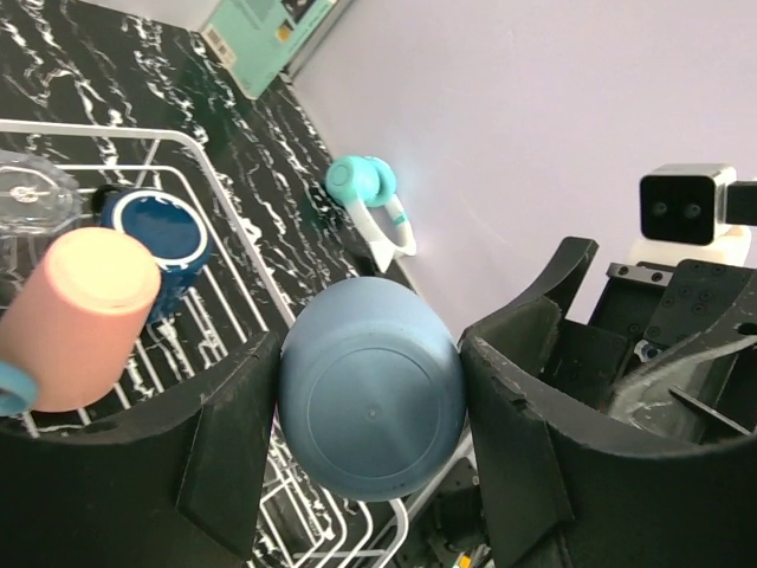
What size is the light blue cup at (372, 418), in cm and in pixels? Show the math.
True size ≈ 6.8 cm
Edge pixels: (372, 277), (372, 501)
Size in pixels = 501 − 277 = 224 px
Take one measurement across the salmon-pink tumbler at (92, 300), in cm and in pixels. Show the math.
True size ≈ 11.0 cm
Edge pixels: (37, 381), (135, 239)
Size in pixels = √((135 − 37)² + (381 − 239)²) = 173 px
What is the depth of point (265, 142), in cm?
69.6
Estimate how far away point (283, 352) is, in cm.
14.1
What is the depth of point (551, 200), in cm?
71.4
